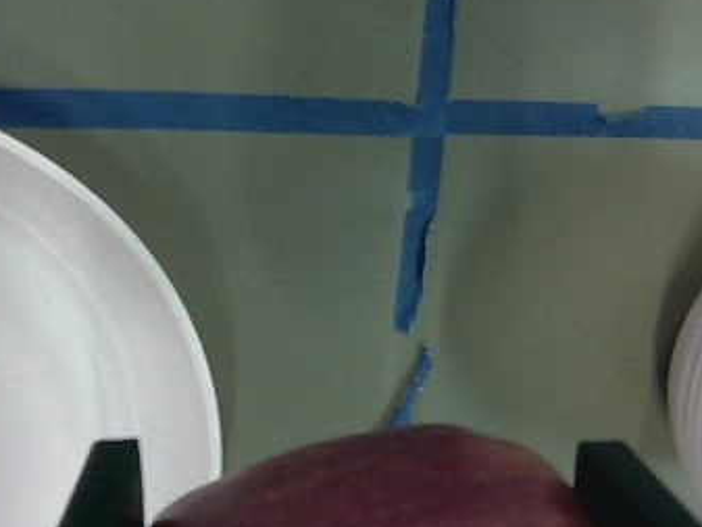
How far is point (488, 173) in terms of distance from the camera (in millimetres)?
282

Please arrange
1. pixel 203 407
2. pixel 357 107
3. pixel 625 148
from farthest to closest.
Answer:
pixel 625 148, pixel 357 107, pixel 203 407

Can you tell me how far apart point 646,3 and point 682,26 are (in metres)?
0.015

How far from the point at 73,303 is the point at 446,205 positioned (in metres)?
0.108

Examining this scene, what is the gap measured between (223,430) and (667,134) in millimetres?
159

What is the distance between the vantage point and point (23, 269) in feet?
0.767

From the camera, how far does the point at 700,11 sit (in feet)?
0.966

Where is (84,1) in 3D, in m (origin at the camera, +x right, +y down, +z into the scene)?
(-0.065, -0.064, 0.232)

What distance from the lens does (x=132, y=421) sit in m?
0.249

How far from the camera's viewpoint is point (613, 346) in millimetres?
314

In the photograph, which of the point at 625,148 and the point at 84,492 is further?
the point at 625,148

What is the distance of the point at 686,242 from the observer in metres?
0.313

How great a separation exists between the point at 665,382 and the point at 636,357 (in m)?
0.016

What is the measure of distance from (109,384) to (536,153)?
0.137 m

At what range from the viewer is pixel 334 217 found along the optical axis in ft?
0.882

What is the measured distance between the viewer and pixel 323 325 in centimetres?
27.5

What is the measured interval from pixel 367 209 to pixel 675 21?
0.356ft

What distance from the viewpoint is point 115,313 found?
237 mm

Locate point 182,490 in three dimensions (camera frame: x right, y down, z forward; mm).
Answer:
(-43, 58, 246)

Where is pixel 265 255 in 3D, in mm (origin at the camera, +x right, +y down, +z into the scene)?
(-23, -2, 264)

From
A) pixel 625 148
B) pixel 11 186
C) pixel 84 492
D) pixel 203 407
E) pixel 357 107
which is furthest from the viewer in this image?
pixel 625 148

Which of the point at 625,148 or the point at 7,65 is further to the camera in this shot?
the point at 625,148
